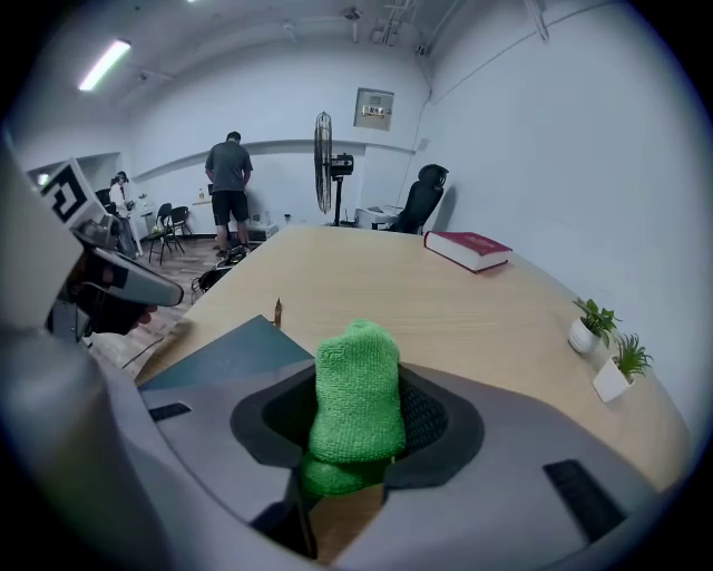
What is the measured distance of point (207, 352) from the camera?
0.112 meters

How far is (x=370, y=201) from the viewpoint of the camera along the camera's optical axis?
2209 millimetres

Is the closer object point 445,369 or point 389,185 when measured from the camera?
point 445,369

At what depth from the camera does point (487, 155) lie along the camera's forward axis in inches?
32.27

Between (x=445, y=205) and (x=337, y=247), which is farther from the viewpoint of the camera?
(x=445, y=205)

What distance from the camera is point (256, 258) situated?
1.005ft

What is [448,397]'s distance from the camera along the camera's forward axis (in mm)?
61

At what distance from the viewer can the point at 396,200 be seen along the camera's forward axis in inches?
85.32

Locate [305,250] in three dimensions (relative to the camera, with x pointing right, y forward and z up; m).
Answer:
(-0.115, 0.361, 0.061)

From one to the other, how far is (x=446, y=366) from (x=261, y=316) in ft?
0.639

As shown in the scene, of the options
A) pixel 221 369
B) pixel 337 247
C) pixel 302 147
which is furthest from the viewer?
pixel 302 147

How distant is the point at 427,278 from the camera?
0.301 meters

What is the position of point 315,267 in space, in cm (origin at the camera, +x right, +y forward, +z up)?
(-7.6, 29.7, 1.9)

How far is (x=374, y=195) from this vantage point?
2167 millimetres

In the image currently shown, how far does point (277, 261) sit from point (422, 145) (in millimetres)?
2343

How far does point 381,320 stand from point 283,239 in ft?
1.142

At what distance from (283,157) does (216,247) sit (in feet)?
5.408

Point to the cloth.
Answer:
(357, 404)
